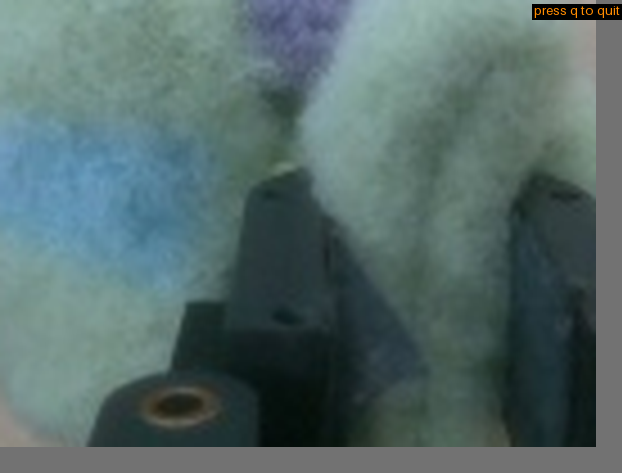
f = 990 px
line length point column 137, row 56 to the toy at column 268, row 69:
0.012m.
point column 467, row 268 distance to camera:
0.089m.
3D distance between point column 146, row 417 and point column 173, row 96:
0.037m.
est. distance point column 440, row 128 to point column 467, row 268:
0.014m.
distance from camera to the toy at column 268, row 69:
0.090m.
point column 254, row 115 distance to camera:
0.091m.
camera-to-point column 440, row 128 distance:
0.084m.
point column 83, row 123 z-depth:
0.092m.
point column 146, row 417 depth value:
0.063m.
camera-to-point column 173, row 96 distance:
0.090m.
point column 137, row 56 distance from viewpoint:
0.090m.
